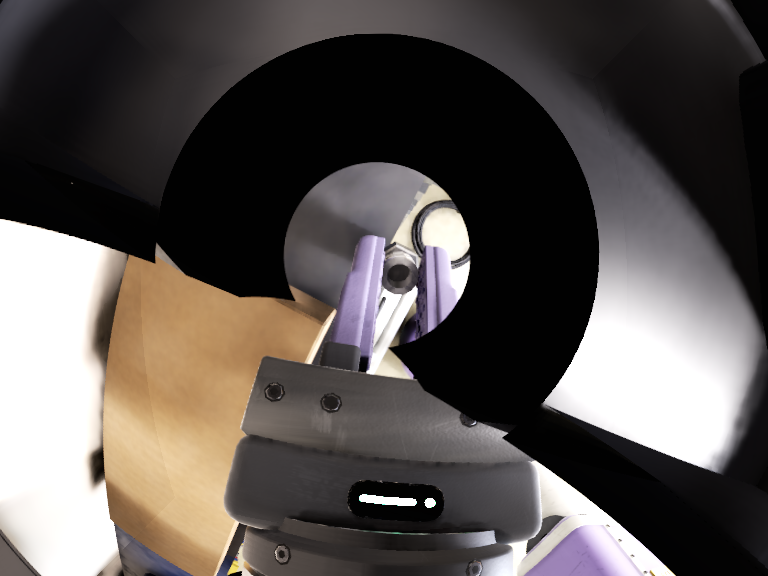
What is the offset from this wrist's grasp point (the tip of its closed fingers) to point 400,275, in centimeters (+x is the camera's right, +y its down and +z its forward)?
(0.0, 0.8, 0.7)

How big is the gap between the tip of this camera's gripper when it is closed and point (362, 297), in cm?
3.8

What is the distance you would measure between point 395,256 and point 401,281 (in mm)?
15

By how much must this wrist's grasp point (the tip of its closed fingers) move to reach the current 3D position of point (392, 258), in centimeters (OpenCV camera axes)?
(-0.4, 0.1, -0.3)

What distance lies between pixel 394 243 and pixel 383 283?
28 millimetres

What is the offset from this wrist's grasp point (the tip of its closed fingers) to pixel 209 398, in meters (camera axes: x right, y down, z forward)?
(-0.100, 0.072, 0.010)

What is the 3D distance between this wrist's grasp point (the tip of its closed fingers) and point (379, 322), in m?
1.097

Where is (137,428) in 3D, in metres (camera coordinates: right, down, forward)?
(-0.160, 0.091, 0.142)

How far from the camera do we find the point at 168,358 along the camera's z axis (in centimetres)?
13.7

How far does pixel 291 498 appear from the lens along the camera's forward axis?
48mm

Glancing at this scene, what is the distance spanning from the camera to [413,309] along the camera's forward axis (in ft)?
5.175

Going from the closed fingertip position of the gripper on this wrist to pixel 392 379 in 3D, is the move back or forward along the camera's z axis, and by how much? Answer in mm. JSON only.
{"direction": "back", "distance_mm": 59}

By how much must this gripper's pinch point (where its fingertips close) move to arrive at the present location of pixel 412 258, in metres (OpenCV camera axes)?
(0.005, 0.000, 0.010)

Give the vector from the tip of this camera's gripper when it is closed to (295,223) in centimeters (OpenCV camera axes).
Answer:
(-5.8, -2.4, 4.1)

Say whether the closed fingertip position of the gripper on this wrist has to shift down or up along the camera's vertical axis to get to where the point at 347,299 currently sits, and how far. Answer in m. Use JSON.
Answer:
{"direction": "down", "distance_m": 0.017}

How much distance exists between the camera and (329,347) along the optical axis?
8.2 cm

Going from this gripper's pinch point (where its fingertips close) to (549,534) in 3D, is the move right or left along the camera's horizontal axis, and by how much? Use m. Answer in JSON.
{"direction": "right", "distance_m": 0.239}

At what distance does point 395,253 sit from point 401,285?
0.015 metres

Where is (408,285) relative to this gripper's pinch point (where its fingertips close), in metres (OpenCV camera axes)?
(0.003, 0.012, -0.003)

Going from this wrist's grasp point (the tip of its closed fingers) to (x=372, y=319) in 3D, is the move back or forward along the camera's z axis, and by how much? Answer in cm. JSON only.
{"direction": "back", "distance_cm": 3.5}
